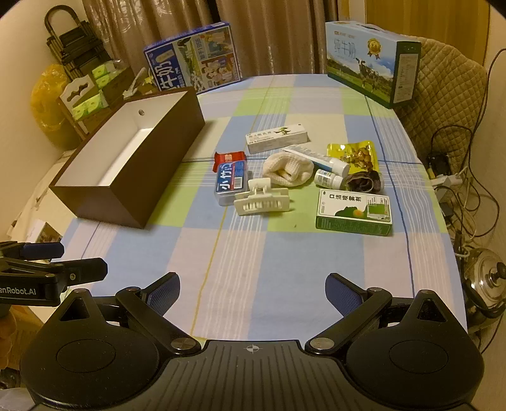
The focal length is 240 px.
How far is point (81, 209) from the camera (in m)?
0.409
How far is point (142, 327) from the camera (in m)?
0.064
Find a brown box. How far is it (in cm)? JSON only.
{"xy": [114, 179], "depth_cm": 31.7}
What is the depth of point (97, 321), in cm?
5.8
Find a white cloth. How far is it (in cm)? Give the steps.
Location: (287, 168)
Endpoints: (263, 163), (311, 175)
Span in pixels = √((311 - 263)² + (175 - 163)²) = 49 px
Real span ≈ 8.5 cm
Depth = focal length × real span / span in pixels = 240 × 8.5 / 49 = 41.6 cm
